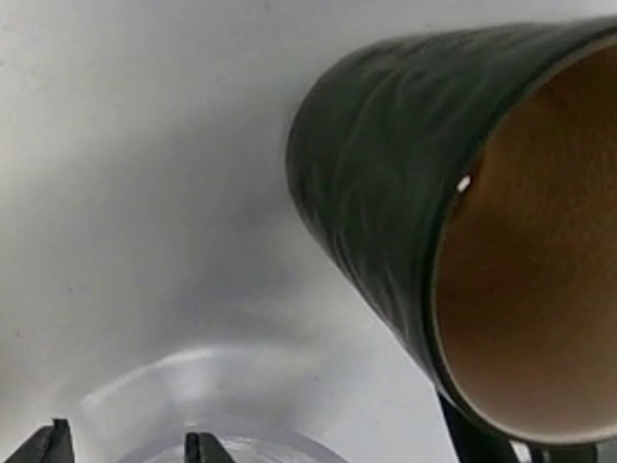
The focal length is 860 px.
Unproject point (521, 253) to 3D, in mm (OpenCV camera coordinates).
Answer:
(45, 5, 195)

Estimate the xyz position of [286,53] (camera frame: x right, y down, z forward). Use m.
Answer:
(-0.006, -0.038, 0.196)

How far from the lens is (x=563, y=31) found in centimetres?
13.7

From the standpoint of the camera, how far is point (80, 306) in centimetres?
19.1

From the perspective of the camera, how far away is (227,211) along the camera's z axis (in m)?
0.200

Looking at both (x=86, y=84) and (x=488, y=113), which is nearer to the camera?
(x=488, y=113)

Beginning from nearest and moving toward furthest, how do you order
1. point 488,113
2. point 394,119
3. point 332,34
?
point 488,113
point 394,119
point 332,34

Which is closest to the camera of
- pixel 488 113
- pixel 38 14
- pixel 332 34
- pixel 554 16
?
pixel 488 113

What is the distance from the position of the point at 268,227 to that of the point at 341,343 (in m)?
0.039

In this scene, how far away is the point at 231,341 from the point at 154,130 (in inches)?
2.18

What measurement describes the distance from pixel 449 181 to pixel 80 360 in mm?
105

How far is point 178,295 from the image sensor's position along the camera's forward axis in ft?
0.659

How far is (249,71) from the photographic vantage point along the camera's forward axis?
19.3cm

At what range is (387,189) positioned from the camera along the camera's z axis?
143 millimetres

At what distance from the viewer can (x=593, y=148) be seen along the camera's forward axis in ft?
0.594

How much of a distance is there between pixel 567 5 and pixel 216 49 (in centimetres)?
8.6

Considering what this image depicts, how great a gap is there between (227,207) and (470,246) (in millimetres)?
56

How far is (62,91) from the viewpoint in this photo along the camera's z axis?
0.177 metres

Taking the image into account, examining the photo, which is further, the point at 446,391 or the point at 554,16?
the point at 554,16

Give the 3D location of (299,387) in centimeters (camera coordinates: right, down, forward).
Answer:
(-0.2, 4.0, 22.1)

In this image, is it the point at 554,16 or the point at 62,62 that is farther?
the point at 554,16

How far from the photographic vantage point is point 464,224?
0.695 ft

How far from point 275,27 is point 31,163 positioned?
0.197 ft
